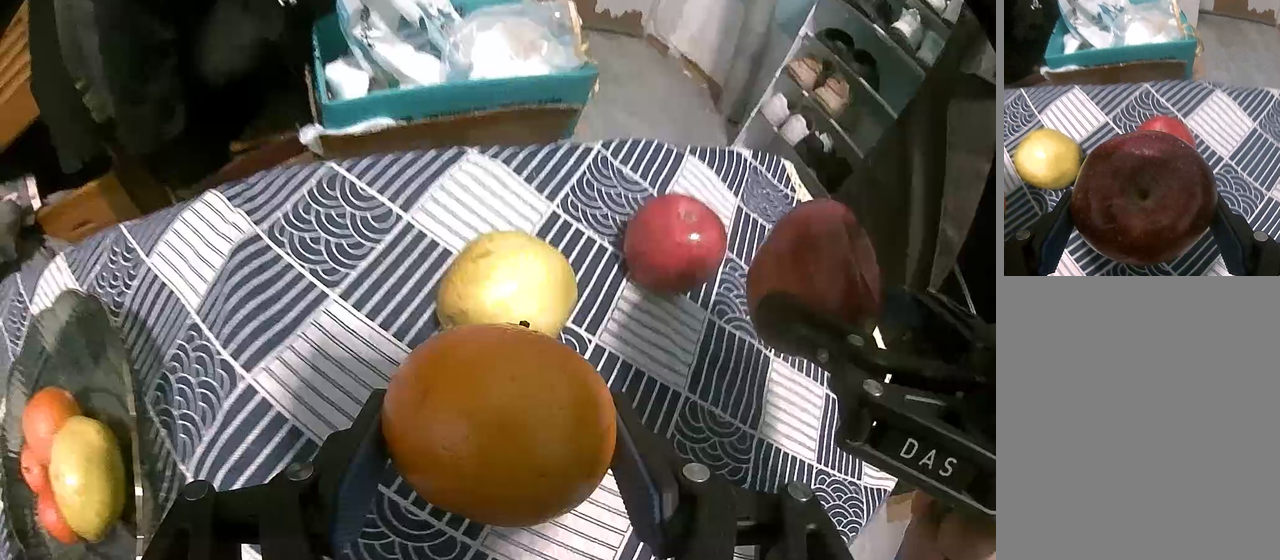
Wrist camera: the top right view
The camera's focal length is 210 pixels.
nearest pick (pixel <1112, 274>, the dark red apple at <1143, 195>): the dark red apple at <1143, 195>
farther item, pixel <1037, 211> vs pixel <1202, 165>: pixel <1037, 211>
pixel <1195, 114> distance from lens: 27 centimetres
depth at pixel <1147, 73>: 47 centimetres
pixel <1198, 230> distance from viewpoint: 9 centimetres
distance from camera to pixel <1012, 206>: 21 centimetres
